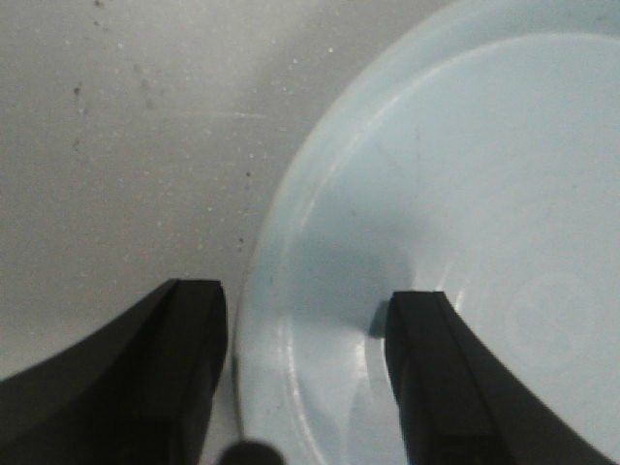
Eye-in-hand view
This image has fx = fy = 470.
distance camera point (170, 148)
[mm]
126 millimetres from the camera.
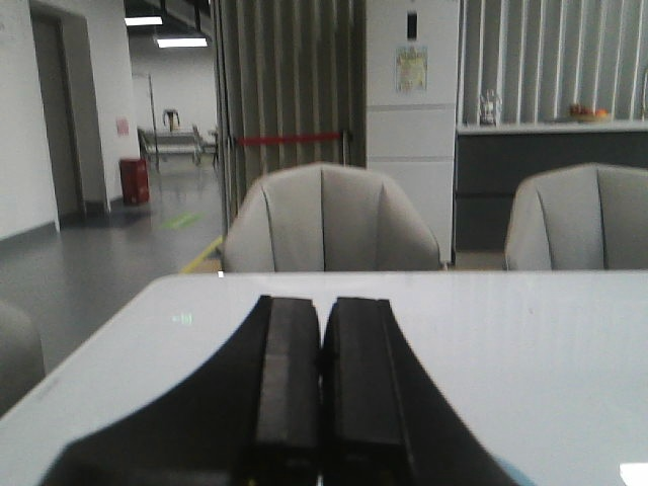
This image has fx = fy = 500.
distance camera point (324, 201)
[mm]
1229 millimetres from the camera.
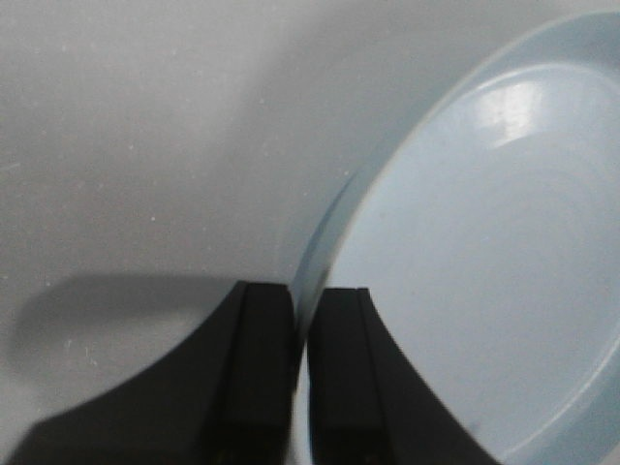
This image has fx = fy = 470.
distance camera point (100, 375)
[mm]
129 millimetres from the camera.
